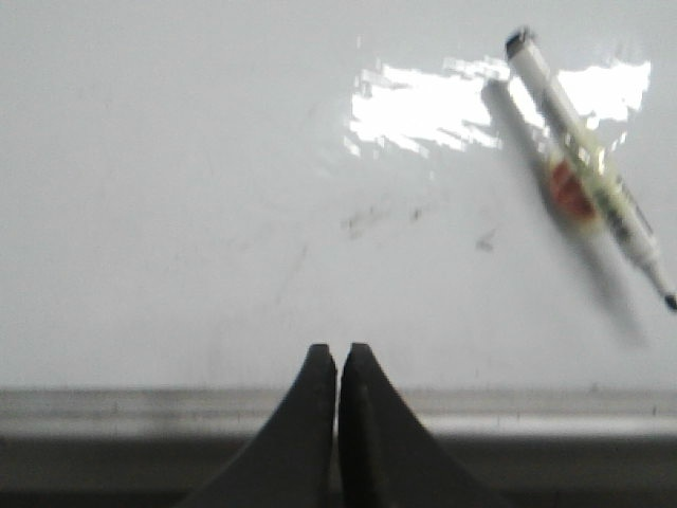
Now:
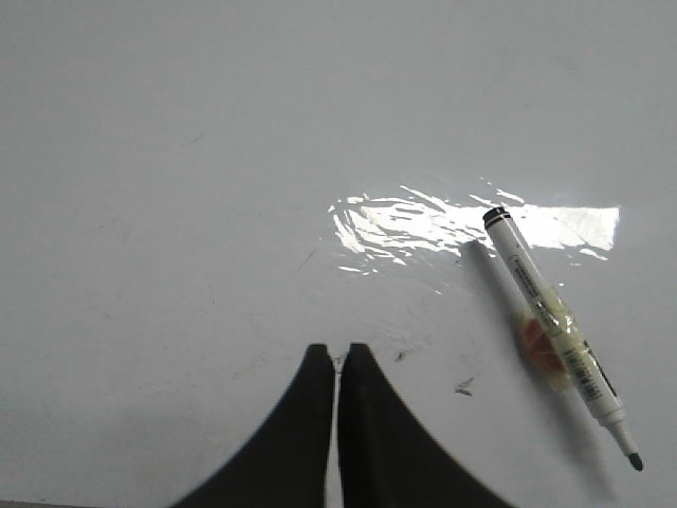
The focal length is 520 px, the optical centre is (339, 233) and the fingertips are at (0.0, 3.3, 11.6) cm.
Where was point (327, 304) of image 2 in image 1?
[334, 165]
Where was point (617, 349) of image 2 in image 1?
[654, 186]
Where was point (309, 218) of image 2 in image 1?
[307, 68]
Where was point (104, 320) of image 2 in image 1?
[99, 199]
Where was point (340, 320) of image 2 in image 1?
[349, 182]
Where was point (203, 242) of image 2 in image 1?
[193, 105]
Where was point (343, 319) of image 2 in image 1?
[352, 180]
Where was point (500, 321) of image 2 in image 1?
[524, 166]
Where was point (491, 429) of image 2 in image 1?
[514, 281]
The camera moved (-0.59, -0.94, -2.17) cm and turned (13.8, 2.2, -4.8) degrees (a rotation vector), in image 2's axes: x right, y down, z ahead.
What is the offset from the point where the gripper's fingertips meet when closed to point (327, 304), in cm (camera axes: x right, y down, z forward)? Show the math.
Same point in image 1: (334, 165)
Lens distortion: small
With the camera's turn undone = (334, 165) rotated by (-13.8, -2.2, 4.8) degrees = (314, 290)
Shift in y = 290 - 304 = -14 px
Pixels from centre = 290 - 233 = 57 px
Depth = (focal length * move down - pixels from centre * move ahead) / shift = (520 * (-0.94) - 57 * (-2.17)) / (-14) = (-488.8 - (-123.69)) / (-14) = -365.11 / (-14) = 26.1 cm
Right of the camera = (x - centre x) * depth / focal length = (327 - 339) * 26.1 / 520 = -0.6 cm
Down from the camera = (y - centre y) * depth / focal length = (304 - 233) * 26.1 / 520 = 3.6 cm
Offset = (right, down, depth) - fingertips = (-0.6, 3.6, 26.1) - (0.0, 3.3, 11.6) = (-0.6, 0.3, 14.5) cm
Between the fingers? no
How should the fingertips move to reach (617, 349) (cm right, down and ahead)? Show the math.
Same point in image 1: (654, 186)
Lens distortion: small
With the camera's turn undone = (654, 186) rotated by (-13.8, -2.2, 4.8) degrees = (629, 337)
Shift in x = 629 - 617 = 12 px
Pixels from centre = 629 - 339 = 290 px
Depth = (focal length * move right - pixels from centre * move ahead) / shift = (520 * (-0.59) - 290 * (-2.17)) / 12 = (-306.8 - (-629.3)) / 12 = 322.5 / 12 = 26.9 cm
Right of the camera ≈ 14.3 cm
Down from the camera ≈ 5.9 cm
Offset = (right, down, depth) - fingertips = (14.3, 5.9, 26.9) - (0.0, 3.3, 11.6) = (14.3, 2.6, 15.3) cm
Between the fingers? no
